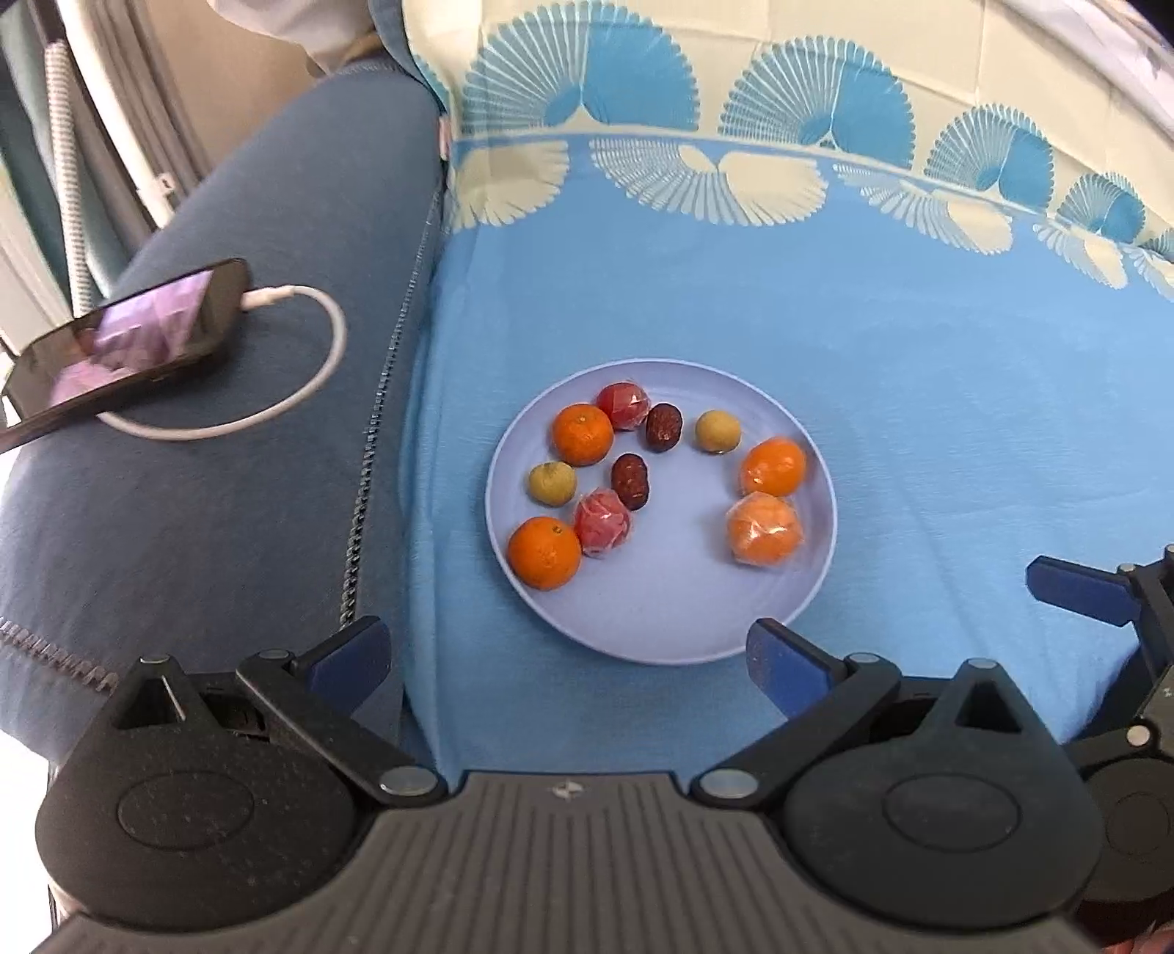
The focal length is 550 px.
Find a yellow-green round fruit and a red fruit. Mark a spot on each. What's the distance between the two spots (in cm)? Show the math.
Yellow-green round fruit: at (552, 481), depth ≈ 31.0 cm
Red fruit: at (601, 518), depth ≈ 28.9 cm
Offset in the image plane ≈ 3.3 cm
Depth offset = 31.0 - 28.9 = 2.1 cm
Straight-line distance = √(offset in the image plane² + depth offset²) = √(3.3² + 2.1²) = 3.9 cm
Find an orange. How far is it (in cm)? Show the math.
Pixel: (544, 551)
Edge pixels: (528, 520), (560, 585)
Span in the image = √((560 - 528)² + (585 - 520)²) = 72 px
Actual span ≈ 3.8 cm
Distance from the camera = focal length × actual span / span in the image = 550 × 3.8 / 72 = 29.0 cm
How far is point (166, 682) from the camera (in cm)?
7.4
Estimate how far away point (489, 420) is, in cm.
35.7
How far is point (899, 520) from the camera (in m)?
0.311
